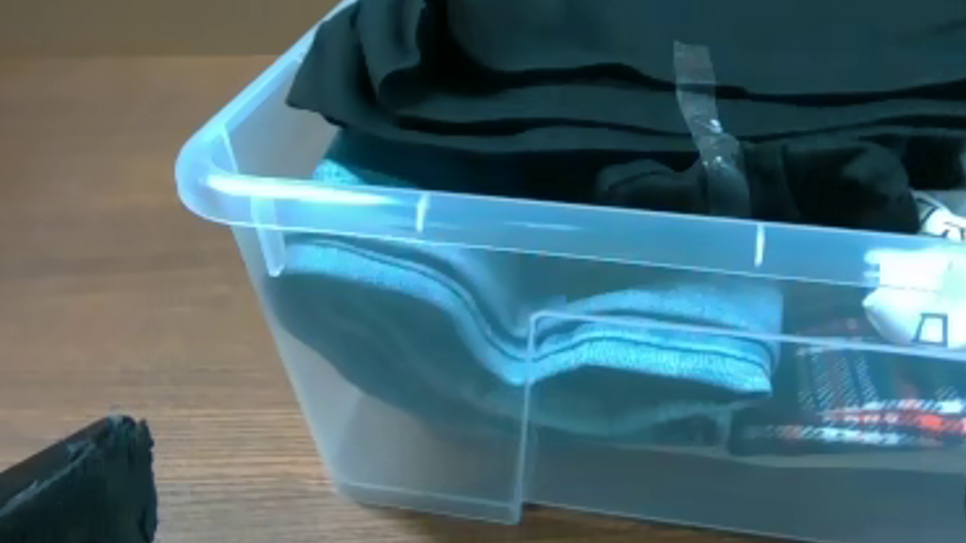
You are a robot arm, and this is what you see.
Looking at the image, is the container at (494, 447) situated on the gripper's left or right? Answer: left
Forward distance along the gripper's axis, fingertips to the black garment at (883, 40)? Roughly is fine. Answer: 21cm
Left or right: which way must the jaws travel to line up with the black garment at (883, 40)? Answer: right
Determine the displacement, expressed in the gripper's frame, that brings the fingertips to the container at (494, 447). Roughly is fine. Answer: 2cm left, 12cm down, 13cm forward
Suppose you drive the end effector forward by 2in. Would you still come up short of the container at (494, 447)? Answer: yes
